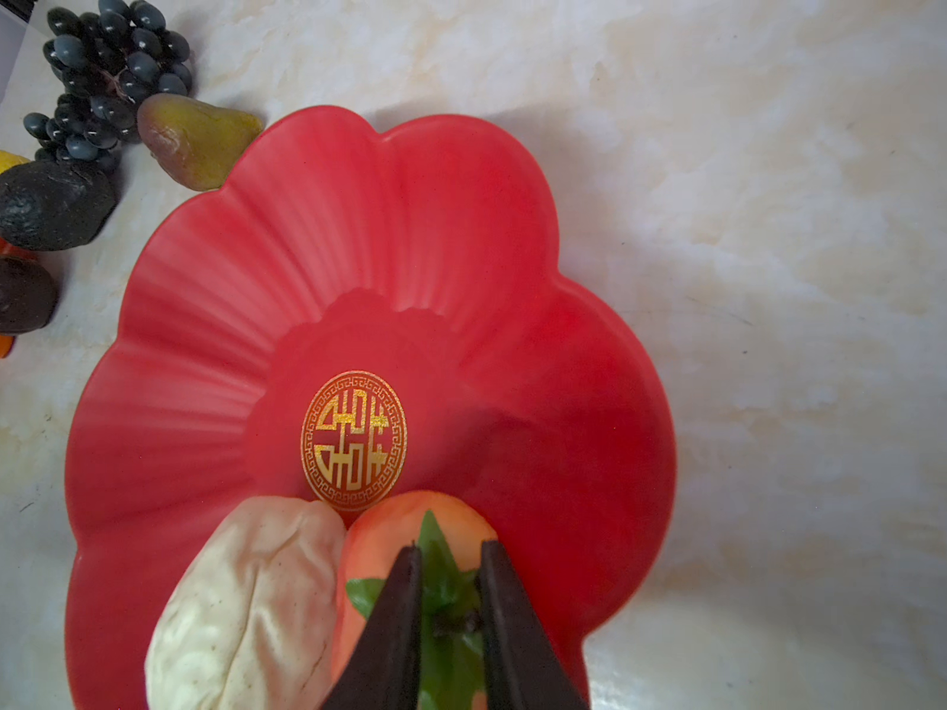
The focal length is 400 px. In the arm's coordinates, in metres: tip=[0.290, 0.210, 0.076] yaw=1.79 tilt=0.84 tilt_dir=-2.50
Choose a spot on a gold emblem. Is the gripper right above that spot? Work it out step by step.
Gold emblem: pixel (353, 439)
Where the gripper would land: (453, 568)
Gap right in the picture ≈ -0.078 m
Gap up in the picture ≈ 0.033 m
Picture right, in the arm's axes = (cos(yaw), sin(yaw)) = (cos(1.79), sin(1.79)) = (-0.217, 0.976)
Picture up, in the arm's axes = (-sin(yaw), cos(yaw)) = (-0.976, -0.217)
Move = gap right * picture right + gap up * picture up = -0.078 * (-0.217, 0.976) + 0.033 * (-0.976, -0.217) = (-0.015, -0.083) m
New position = tip + move = (0.290, 0.210) + (-0.015, -0.083) = (0.275, 0.127) m
Length of the move = sqrt((-0.015)^2 + (-0.083)^2) = 0.084 m
Lined up (within 0.02 m)? 0.084 >= 0.02, so no
